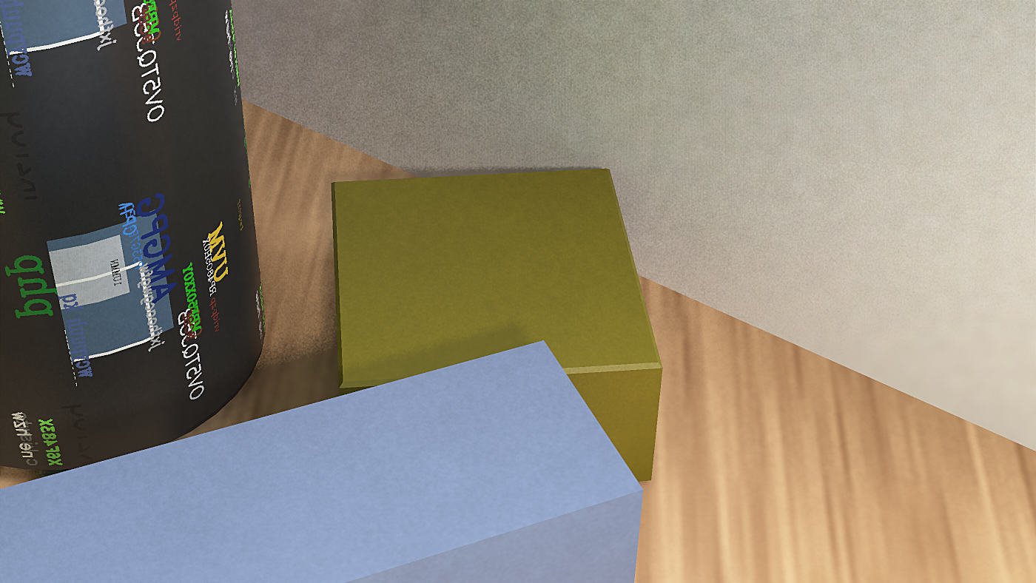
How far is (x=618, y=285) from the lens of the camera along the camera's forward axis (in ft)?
0.902

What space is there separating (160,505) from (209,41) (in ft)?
0.241

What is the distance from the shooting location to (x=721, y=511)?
10.73 inches

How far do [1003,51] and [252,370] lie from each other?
0.454 feet

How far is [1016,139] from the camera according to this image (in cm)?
25.5

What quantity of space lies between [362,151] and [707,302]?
3.39 inches

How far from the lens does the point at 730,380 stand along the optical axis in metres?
0.297

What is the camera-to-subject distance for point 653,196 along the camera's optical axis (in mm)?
307

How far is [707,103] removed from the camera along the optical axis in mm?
288

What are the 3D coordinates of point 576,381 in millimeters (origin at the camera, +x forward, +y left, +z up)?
(260, -9, -14)

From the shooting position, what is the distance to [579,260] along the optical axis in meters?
0.280

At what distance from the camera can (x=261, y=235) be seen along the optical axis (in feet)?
1.077

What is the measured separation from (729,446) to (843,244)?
0.041 meters

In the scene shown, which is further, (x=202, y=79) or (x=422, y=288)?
(x=422, y=288)

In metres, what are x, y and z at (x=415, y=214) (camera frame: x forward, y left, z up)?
(0.289, 0.018, 0.014)

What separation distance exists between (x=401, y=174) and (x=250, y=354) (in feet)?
0.235

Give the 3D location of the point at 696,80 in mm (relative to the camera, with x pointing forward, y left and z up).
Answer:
(286, -31, 37)

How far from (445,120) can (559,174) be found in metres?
0.040

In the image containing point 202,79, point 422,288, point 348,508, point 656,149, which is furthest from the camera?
point 656,149

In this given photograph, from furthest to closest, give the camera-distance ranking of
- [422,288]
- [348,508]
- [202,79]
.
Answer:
1. [422,288]
2. [202,79]
3. [348,508]

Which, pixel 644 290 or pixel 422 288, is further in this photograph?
pixel 644 290

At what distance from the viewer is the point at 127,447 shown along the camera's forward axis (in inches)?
10.71
